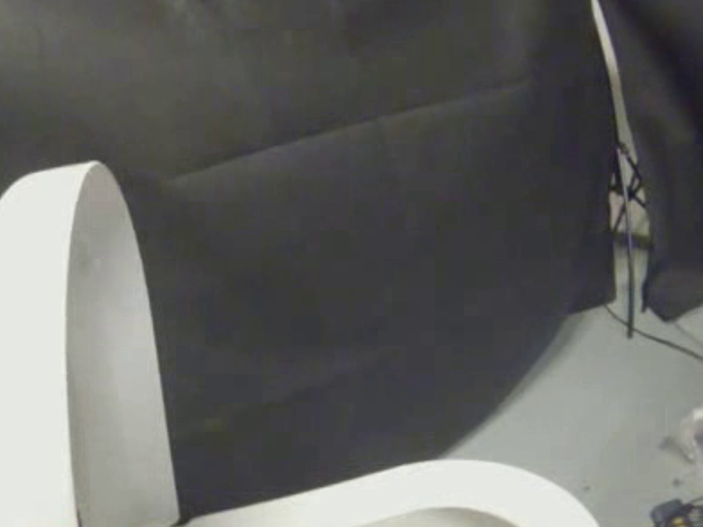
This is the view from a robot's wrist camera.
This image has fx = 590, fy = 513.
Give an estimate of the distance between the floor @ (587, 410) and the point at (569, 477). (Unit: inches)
roughly 7.9 inches
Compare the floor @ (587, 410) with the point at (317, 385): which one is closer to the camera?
the point at (317, 385)
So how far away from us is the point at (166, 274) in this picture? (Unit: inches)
roughly 25.0 inches
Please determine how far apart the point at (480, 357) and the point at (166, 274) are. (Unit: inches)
roughly 22.0 inches
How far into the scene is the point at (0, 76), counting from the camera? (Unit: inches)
roughly 20.0 inches
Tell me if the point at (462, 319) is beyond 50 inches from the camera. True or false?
false
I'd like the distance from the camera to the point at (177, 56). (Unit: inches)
roughly 23.8 inches
